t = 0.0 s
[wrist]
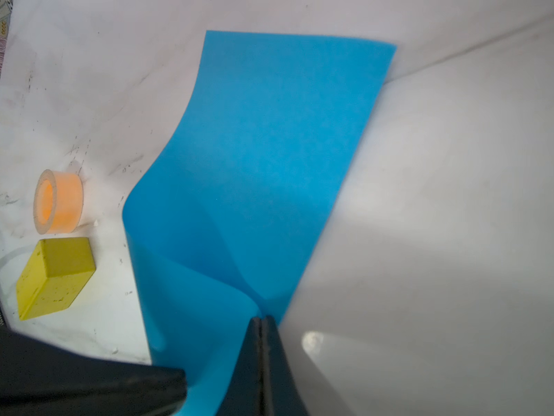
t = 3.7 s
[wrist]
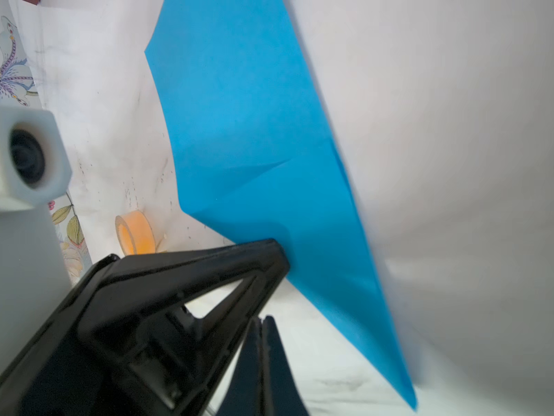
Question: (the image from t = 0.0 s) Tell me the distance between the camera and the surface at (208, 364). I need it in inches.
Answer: Its depth is about 3.8 in.

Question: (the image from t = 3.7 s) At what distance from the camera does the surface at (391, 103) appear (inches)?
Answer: 2.8 in.

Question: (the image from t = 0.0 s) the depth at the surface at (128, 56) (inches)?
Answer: Depth: 6.4 in.

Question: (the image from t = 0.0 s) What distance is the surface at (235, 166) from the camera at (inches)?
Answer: I'd say 4.1 in.

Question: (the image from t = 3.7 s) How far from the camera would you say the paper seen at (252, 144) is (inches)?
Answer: That's 4.2 in.

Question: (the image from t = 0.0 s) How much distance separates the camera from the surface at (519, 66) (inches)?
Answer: Maybe 2.6 in.

